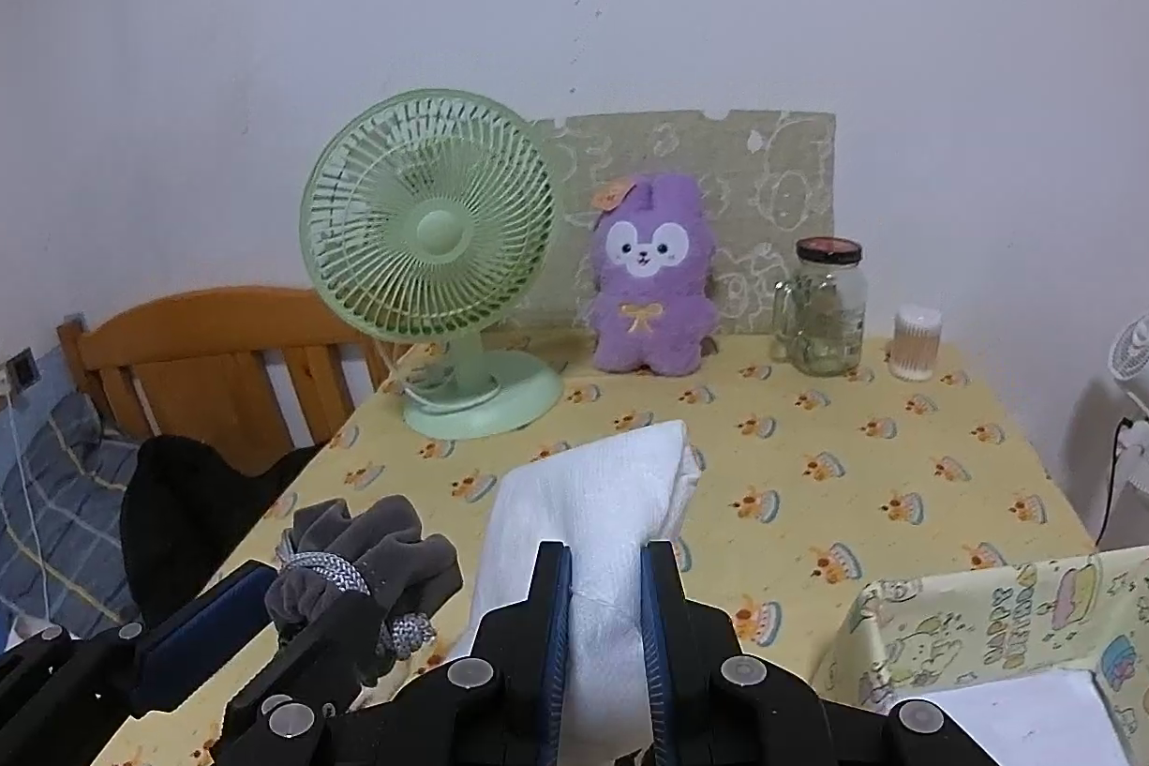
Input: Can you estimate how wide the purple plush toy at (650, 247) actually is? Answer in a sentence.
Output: The span of the purple plush toy at (650, 247) from edge to edge is 121 mm.
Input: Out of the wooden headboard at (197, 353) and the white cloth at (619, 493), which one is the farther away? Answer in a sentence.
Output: Of the wooden headboard at (197, 353) and the white cloth at (619, 493), the one sitting further away is the wooden headboard.
